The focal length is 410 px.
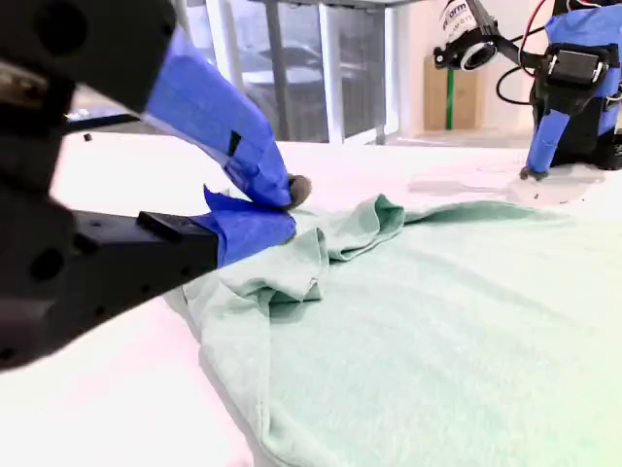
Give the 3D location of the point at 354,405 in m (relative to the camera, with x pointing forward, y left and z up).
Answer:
(0.148, -0.008, -0.069)

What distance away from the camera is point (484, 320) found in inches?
7.65

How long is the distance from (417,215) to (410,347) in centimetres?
16.6

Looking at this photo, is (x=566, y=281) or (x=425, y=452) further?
(x=566, y=281)

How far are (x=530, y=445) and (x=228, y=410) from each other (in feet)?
0.329

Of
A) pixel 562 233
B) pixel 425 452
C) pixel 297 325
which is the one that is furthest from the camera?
pixel 562 233

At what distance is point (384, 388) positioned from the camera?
0.155 metres

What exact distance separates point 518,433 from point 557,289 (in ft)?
0.355

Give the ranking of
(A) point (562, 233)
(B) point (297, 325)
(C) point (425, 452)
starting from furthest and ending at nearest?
1. (A) point (562, 233)
2. (B) point (297, 325)
3. (C) point (425, 452)

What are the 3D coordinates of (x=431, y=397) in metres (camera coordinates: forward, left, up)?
(0.150, -0.035, -0.067)

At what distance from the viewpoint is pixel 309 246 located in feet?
0.867

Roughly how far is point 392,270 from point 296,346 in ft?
0.289

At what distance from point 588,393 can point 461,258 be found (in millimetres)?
119

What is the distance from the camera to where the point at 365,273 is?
0.246 metres

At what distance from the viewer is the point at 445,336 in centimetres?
18.4

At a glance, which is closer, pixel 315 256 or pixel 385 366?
pixel 385 366

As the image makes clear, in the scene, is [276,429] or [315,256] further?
[315,256]

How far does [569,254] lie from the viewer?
0.258 metres

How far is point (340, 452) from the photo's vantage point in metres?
0.130

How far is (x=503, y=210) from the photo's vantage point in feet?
1.069

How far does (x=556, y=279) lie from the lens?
0.228m

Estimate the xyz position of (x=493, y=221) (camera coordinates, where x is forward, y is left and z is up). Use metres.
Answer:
(0.319, -0.122, 0.003)
